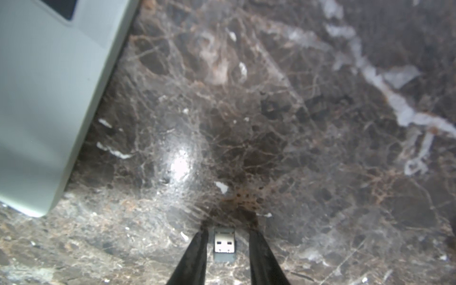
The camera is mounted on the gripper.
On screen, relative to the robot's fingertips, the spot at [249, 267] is lower.
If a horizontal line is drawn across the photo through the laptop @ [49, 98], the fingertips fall below it.
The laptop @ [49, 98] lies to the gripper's left.
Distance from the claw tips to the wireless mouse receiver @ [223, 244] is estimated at 5 millimeters.
